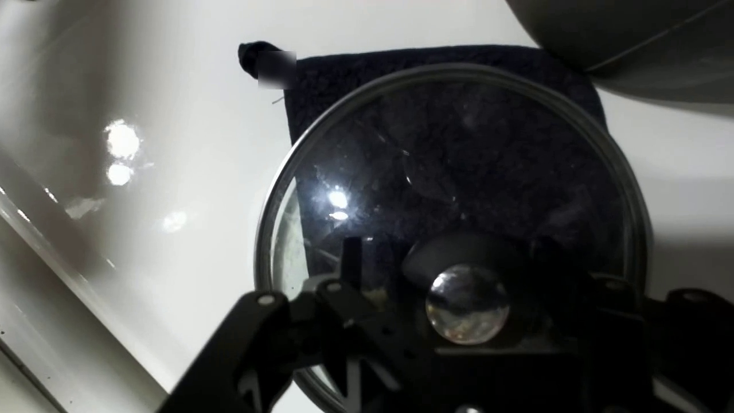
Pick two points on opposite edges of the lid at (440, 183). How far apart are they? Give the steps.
Physical size ≈ 16.9 cm
Edge pixels: (268, 195), (630, 170)
Apparent size = √((630 - 268)² + (195 - 170)²) = 363 px
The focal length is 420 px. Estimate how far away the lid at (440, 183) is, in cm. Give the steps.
Depth = focal length · physical size / apparent size = 420 · 16.9 / 363 = 19.6 cm
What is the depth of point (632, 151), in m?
0.21
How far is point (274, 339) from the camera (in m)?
0.11
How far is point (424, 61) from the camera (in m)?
0.20
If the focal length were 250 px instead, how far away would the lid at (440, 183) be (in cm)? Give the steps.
Depth = focal length · physical size / apparent size = 250 · 16.9 / 363 = 11.6 cm
